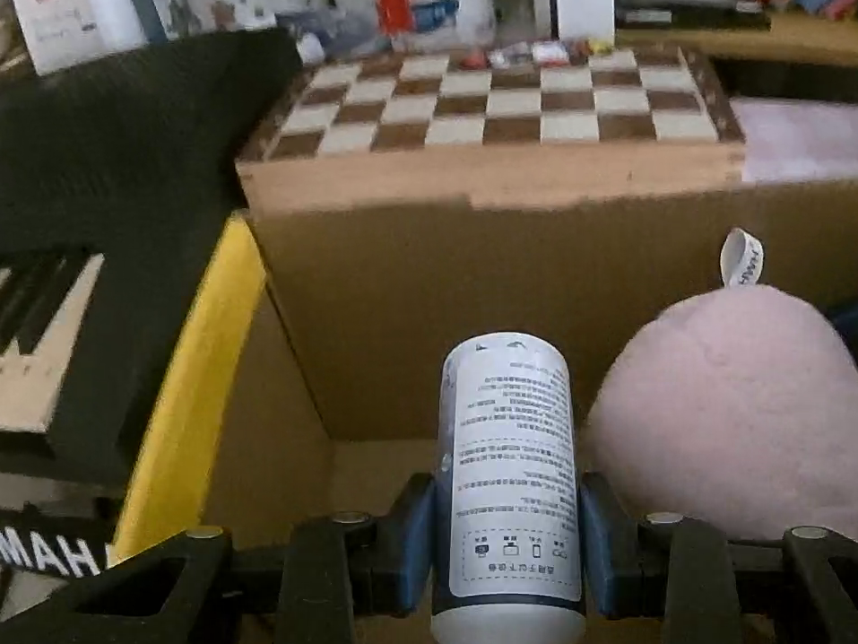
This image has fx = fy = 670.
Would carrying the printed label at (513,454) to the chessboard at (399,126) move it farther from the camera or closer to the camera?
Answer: farther
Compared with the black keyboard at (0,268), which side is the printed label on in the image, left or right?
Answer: right
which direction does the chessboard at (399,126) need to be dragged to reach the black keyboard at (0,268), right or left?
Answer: left
